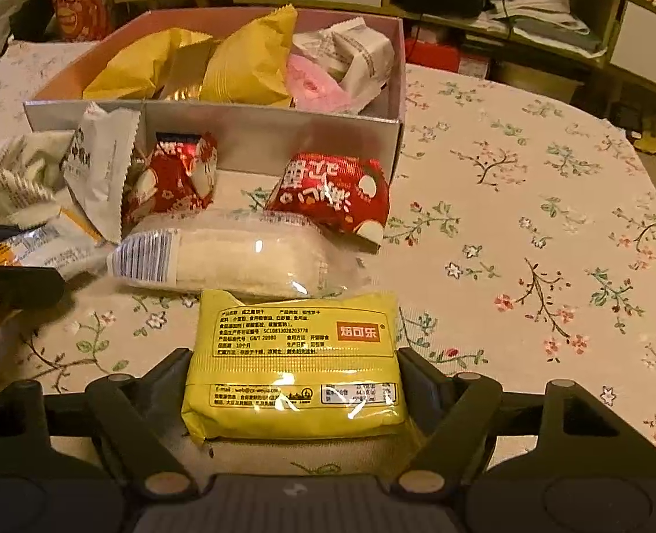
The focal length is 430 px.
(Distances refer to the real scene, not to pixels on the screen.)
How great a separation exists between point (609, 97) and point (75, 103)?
3.833 ft

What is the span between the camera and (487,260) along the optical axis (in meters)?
0.215

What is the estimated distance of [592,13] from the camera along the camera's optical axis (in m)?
0.755

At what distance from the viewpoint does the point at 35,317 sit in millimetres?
174

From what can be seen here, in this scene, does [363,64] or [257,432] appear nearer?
[257,432]

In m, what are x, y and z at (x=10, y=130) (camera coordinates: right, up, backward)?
(-0.282, 0.122, -0.295)

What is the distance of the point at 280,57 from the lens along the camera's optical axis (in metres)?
0.253

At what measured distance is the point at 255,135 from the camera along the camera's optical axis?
22.7 centimetres

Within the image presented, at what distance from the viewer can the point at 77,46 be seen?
1.370 feet

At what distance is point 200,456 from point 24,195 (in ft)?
0.566

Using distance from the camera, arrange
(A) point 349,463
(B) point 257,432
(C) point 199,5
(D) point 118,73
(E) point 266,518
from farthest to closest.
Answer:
(C) point 199,5 → (D) point 118,73 → (A) point 349,463 → (B) point 257,432 → (E) point 266,518

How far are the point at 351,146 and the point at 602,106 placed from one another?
1079mm

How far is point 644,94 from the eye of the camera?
33.26 inches

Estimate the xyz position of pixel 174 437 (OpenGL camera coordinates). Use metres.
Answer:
(-0.057, -0.065, -0.146)

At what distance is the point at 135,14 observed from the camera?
1.051 metres

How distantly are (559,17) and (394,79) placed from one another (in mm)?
828

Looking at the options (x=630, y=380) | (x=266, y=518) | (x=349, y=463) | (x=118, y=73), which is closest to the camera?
(x=266, y=518)

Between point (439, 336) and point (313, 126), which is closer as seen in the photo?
point (439, 336)

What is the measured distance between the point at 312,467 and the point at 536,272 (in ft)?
0.496

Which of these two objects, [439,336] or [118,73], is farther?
[118,73]

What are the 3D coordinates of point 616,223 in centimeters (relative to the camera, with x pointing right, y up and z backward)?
(19.5, 2.7, -24.2)

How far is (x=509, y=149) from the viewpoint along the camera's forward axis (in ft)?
0.937

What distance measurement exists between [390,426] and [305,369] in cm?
3.1
